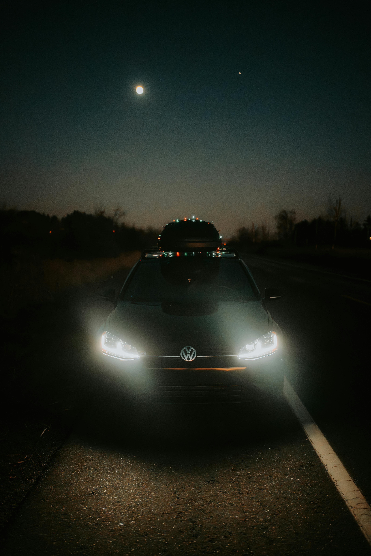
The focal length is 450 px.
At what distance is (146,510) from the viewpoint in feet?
9.10

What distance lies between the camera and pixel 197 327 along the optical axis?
421cm

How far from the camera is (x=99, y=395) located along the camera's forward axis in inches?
162

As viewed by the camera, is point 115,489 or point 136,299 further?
point 136,299

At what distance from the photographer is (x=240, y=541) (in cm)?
246

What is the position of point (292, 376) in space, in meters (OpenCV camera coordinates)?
(1.41, 1.29, 5.91)

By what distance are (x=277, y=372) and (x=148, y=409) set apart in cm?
122

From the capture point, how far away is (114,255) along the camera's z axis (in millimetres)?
56031

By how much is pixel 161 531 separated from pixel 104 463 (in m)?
0.99

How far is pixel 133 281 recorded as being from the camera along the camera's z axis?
5824 millimetres

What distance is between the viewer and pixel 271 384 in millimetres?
4055

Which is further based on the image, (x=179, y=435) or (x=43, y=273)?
(x=43, y=273)

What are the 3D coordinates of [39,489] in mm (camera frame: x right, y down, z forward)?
(-990, 1437, 3047)

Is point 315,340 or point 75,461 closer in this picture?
point 75,461

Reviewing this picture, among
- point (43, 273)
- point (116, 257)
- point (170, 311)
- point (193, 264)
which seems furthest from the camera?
point (116, 257)

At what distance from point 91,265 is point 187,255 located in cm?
2151

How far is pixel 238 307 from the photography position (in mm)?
4844

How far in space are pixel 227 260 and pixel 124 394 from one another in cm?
281

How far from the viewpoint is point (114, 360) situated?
161 inches

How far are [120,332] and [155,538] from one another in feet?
6.74

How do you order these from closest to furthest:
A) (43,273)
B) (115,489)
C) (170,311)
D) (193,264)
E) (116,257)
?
(115,489) < (170,311) < (193,264) < (43,273) < (116,257)

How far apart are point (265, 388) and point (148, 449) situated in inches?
45.6

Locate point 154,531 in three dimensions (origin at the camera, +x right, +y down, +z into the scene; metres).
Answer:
(-0.18, 1.45, 2.56)
